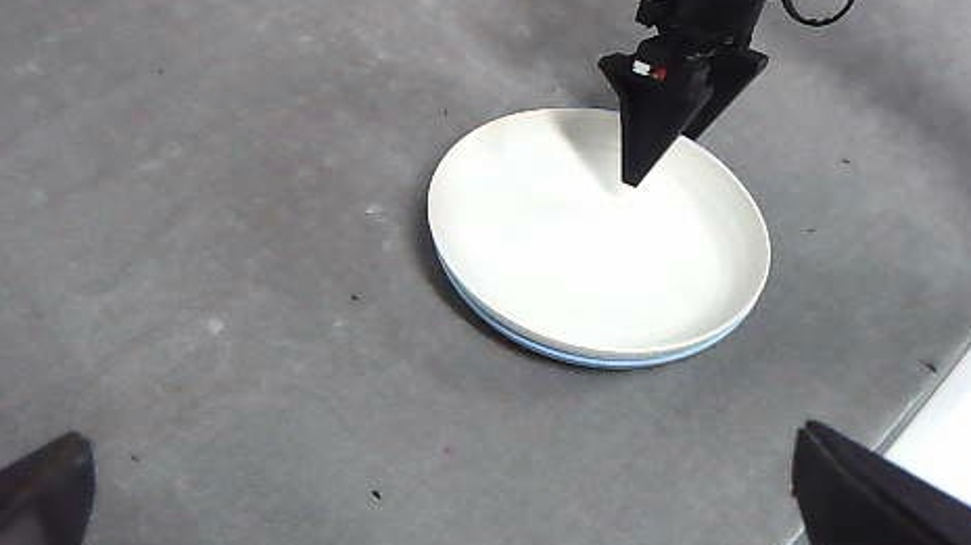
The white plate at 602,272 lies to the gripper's right.
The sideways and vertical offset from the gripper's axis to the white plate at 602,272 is 3.5 inches to the right and 5.9 inches down.
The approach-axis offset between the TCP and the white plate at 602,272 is 16.1 inches.
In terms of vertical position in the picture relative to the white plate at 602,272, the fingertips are further down.
